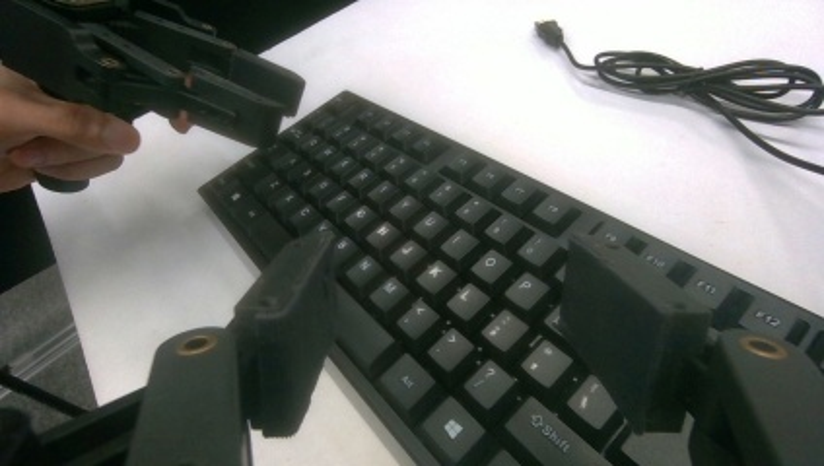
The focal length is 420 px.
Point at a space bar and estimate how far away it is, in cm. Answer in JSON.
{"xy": [370, 346], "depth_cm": 16.9}
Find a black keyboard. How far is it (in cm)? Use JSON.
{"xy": [453, 354], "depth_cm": 15.7}
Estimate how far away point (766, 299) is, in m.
0.144
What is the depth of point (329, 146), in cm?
26.7
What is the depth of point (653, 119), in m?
0.250
